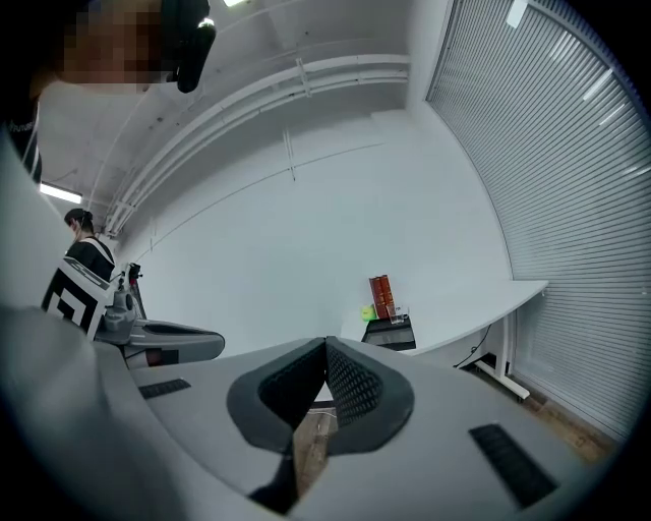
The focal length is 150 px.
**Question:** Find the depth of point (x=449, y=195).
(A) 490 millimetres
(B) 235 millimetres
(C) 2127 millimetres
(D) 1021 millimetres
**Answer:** D

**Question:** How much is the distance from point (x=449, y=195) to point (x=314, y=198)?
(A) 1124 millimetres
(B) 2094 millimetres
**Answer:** A

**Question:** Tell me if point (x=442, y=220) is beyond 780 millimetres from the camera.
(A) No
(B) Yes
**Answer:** B

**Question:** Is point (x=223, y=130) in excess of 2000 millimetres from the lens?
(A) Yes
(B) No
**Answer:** B

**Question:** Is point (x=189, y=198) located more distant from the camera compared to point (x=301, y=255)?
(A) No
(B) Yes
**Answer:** B

